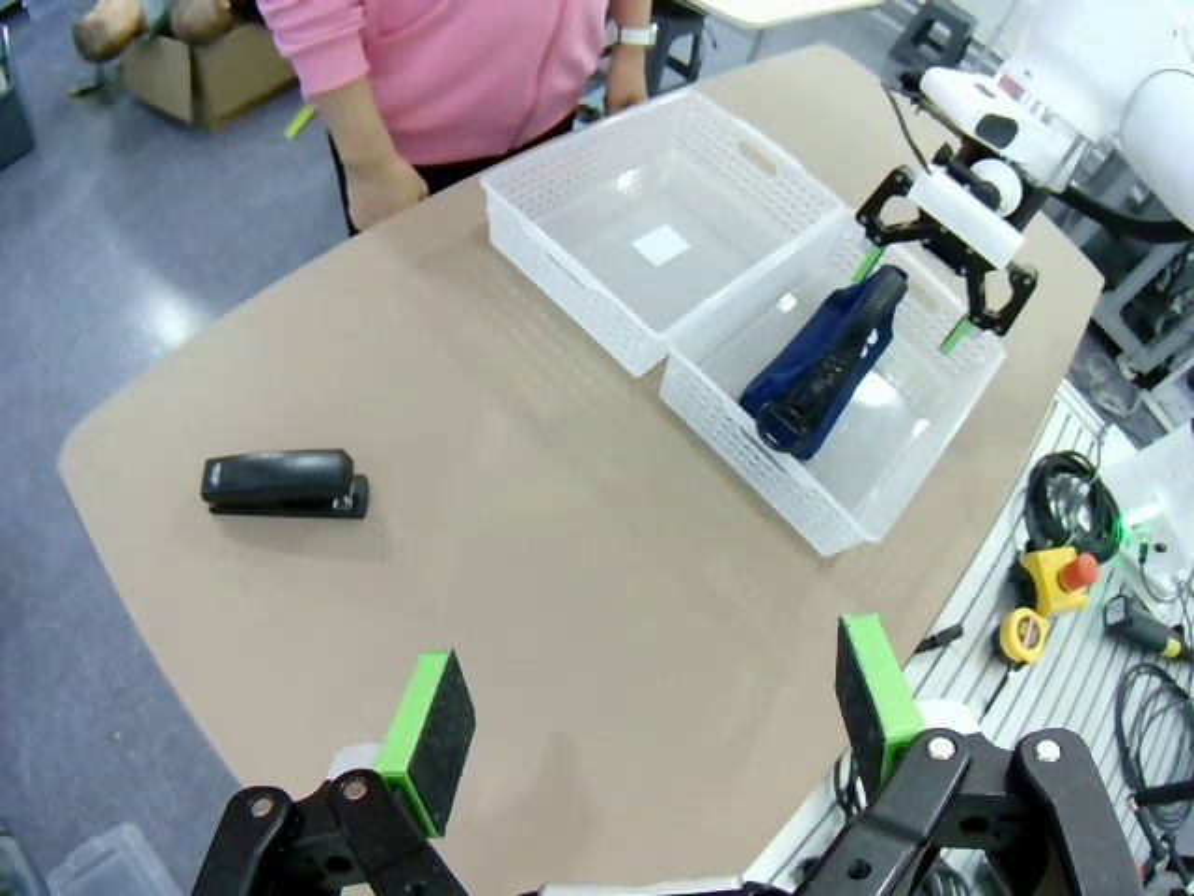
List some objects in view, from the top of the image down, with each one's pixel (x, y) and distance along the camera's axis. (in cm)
black stool: [941, 32]; 294.4 cm
white wristwatch: [625, 36]; 78.0 cm
cardboard box: [209, 84]; 163.0 cm
white plastic basket: [635, 223]; 64.3 cm
white plastic basket: [915, 400]; 61.4 cm
black stapler: [291, 482]; 41.7 cm
red emergency stop button: [1079, 574]; 62.2 cm

